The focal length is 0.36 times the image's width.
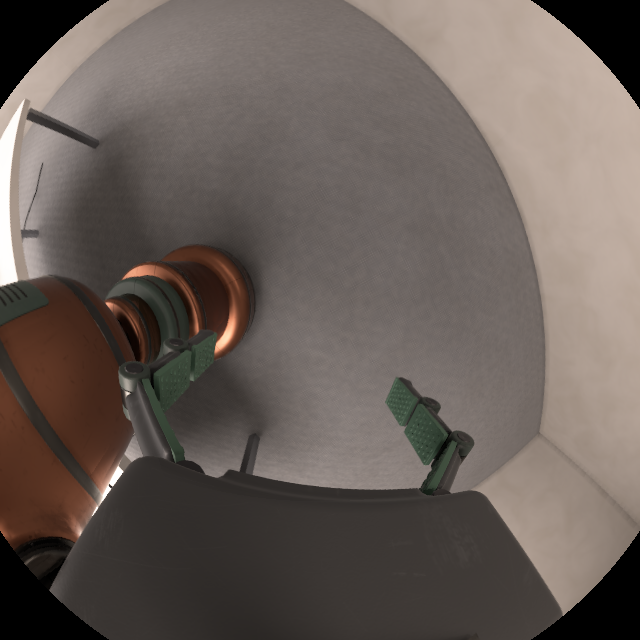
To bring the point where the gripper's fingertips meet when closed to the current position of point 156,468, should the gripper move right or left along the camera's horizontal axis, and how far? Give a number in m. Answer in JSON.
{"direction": "left", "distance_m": 0.021}

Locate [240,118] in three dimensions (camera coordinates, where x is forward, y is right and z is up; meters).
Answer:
(0.817, -0.409, 1.035)

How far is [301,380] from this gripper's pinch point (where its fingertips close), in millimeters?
1030

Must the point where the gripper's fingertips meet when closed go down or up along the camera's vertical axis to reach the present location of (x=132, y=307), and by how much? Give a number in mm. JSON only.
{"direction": "up", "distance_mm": 67}

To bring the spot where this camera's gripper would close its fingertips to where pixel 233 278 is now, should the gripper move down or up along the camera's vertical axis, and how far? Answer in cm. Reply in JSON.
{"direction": "up", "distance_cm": 19.7}

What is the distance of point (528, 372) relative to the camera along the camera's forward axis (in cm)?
131.8

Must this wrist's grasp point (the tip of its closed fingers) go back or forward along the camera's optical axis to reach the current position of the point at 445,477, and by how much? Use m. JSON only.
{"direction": "back", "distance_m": 0.098}

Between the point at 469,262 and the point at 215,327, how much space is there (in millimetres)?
1283

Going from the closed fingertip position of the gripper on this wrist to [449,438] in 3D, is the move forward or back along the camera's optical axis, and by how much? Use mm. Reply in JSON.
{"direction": "back", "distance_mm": 65}

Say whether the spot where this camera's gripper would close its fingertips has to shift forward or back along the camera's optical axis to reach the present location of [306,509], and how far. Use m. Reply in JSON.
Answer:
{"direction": "back", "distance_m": 0.132}

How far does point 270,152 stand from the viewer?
88.5cm

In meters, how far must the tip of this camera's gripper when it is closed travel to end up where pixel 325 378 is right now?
1.032

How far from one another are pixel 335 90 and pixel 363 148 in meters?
0.427

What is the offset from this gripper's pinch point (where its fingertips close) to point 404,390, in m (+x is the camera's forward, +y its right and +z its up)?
(-0.013, 0.071, -0.012)

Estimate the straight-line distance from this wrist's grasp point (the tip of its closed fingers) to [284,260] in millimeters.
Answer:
916

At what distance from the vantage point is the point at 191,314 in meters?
0.578

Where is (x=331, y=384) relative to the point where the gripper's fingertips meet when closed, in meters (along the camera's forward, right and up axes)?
(1.008, 0.070, -0.299)

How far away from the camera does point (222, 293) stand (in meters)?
0.788

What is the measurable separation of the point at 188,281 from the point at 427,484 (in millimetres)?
679

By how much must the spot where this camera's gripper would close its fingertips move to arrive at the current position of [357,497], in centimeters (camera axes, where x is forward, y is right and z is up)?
(-12.2, 1.9, -0.4)
